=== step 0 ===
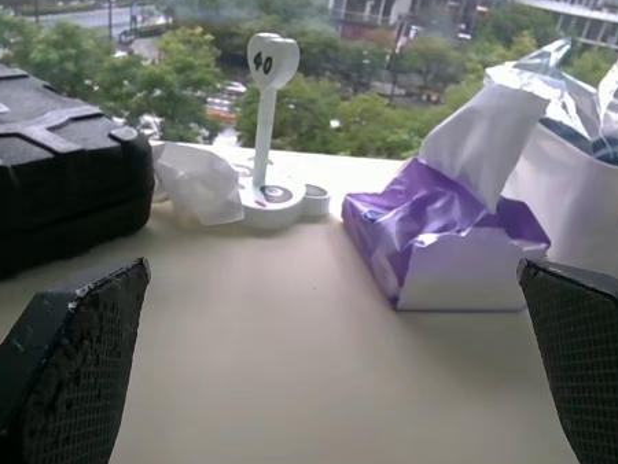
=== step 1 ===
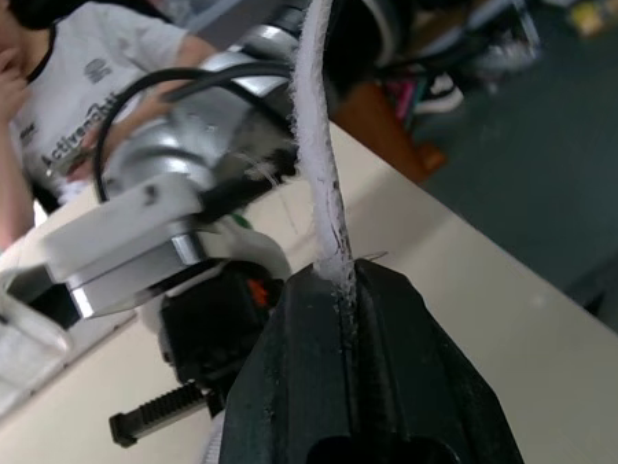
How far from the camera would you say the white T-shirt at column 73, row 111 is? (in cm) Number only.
103.8
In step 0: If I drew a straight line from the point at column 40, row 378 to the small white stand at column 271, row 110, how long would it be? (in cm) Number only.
39.0
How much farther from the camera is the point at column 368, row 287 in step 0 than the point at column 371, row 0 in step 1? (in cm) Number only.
16.0
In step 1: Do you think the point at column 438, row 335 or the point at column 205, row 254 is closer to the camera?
point at column 438, row 335
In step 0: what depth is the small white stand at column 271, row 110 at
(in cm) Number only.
43.2
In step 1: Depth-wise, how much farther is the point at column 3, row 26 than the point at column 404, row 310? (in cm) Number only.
90.0
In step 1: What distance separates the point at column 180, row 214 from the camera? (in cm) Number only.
14.5
